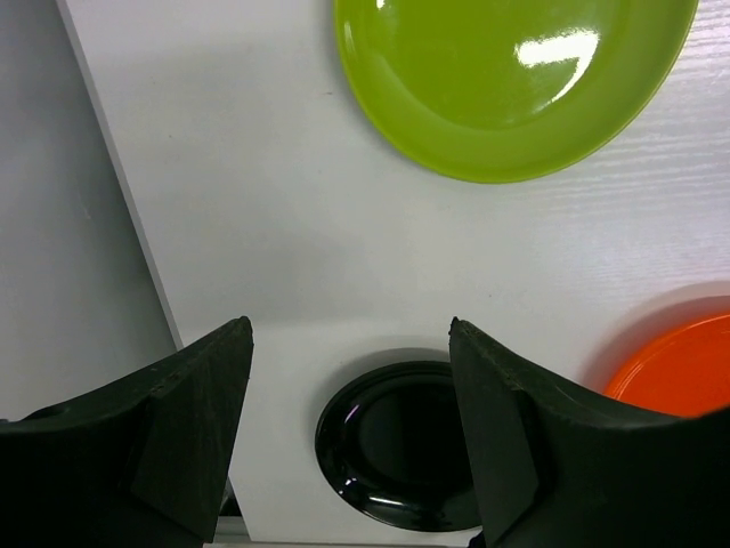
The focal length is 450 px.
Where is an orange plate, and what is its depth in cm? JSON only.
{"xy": [678, 376], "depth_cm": 26.5}
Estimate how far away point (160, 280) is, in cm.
29.0
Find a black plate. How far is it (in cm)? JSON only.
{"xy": [389, 442], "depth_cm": 30.7}
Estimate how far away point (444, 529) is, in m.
0.326
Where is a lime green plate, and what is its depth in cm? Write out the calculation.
Position in the image: (487, 90)
Opposite edges: (354, 91), (654, 91)
Span in pixels = 654 − 354 = 300 px
True span ≈ 13.6 cm
Distance = focal length × true span ÷ span in pixels = 450 × 13.6 ÷ 300 = 20.4 cm
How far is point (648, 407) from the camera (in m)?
0.275
